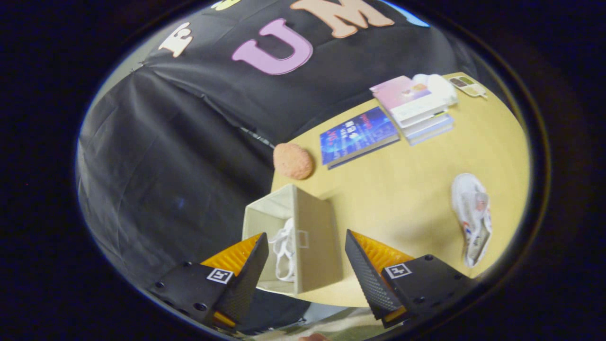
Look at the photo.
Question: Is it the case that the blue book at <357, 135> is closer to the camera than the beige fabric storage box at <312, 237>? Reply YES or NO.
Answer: NO

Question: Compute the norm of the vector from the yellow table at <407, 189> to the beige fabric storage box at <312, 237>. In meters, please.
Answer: Approximately 0.26 meters.

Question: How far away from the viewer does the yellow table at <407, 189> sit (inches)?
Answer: The yellow table at <407, 189> sits about 13 inches away.

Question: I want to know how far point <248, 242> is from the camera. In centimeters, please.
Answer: Around 12 centimeters.

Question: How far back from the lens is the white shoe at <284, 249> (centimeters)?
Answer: 39 centimeters or so.

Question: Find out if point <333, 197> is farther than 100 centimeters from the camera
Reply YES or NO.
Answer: NO

